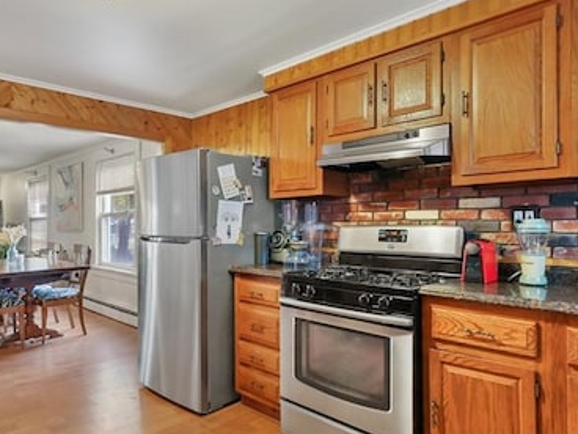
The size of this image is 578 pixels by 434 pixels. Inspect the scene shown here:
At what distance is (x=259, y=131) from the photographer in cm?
363

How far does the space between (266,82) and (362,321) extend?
1.84 m

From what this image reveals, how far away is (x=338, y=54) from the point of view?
270cm

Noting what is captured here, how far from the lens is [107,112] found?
11.9ft

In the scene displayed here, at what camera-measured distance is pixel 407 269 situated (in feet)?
8.24

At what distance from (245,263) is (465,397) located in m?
1.61

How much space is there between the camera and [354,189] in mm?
2943

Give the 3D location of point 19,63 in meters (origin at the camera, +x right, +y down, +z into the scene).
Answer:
(-1.85, -1.04, 2.84)

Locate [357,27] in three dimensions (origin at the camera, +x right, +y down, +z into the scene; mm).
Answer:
(375, -1073, 2541)

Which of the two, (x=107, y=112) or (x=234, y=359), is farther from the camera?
(x=107, y=112)

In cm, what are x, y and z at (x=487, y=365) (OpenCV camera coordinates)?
(78, 59, 177)

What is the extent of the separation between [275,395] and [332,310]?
839 millimetres

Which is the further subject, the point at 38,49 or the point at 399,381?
the point at 38,49

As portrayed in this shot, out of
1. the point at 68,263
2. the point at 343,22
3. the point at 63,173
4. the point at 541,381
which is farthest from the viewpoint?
the point at 63,173

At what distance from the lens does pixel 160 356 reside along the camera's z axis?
2929mm

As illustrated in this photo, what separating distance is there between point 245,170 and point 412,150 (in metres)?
1.17

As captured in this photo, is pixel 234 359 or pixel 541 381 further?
pixel 234 359

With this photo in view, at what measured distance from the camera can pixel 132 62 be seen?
9.57 ft

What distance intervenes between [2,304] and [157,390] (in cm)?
215

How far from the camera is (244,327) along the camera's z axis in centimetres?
282

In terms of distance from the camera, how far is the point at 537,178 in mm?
2007

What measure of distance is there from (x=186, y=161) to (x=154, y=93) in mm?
1130

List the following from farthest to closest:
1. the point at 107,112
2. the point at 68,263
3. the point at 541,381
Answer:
the point at 68,263 → the point at 107,112 → the point at 541,381
